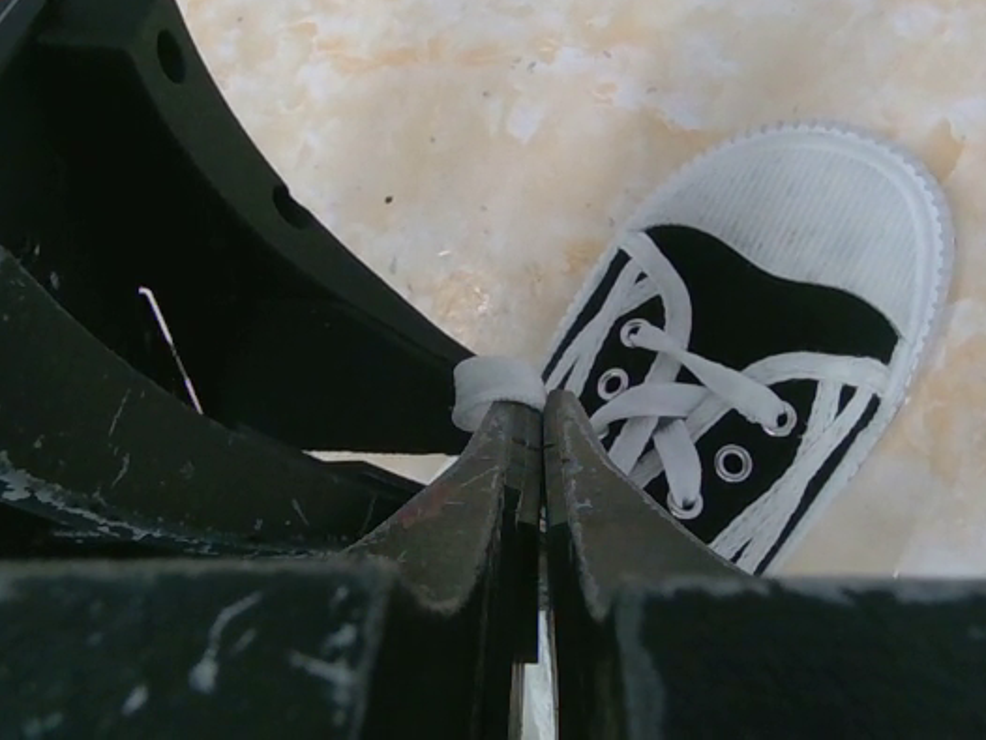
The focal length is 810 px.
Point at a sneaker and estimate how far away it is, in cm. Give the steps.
Position in the image: (752, 313)
Opposite edges: (637, 214), (892, 415)
Size in pixels = √((892 − 637)² + (415 − 214)²) = 325 px
True size ≈ 8.5 cm
Distance from the camera = focal length × true size ÷ size in pixels = 810 × 8.5 ÷ 325 = 21.2 cm
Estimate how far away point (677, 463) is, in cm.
19.0
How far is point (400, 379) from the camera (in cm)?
15.7
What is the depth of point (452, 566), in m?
0.073
